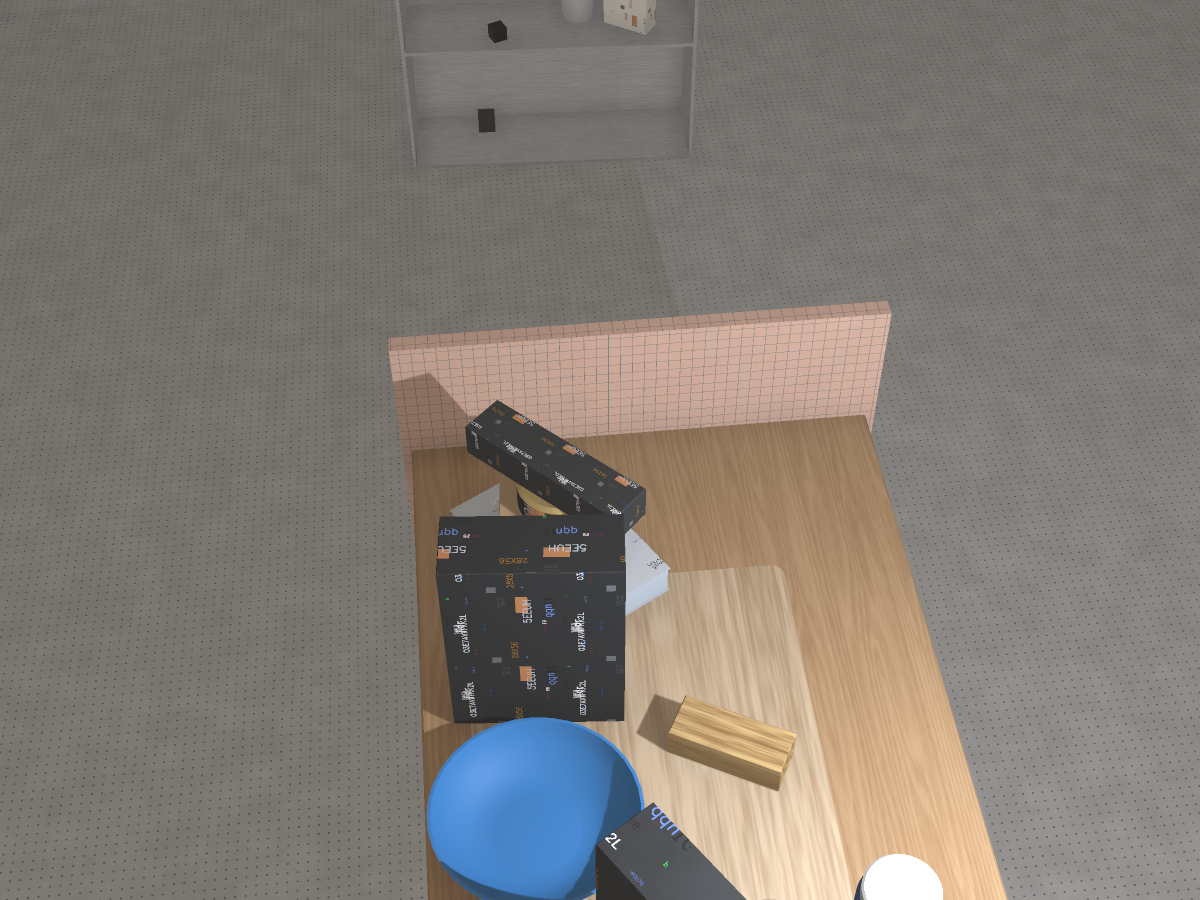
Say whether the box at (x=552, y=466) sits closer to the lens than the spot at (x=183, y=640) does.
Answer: yes
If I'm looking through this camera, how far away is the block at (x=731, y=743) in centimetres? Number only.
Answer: 151
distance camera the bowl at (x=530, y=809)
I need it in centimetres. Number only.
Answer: 150
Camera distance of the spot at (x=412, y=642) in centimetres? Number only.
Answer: 254
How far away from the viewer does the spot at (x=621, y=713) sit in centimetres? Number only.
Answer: 155
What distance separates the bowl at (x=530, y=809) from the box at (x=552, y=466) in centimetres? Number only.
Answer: 32
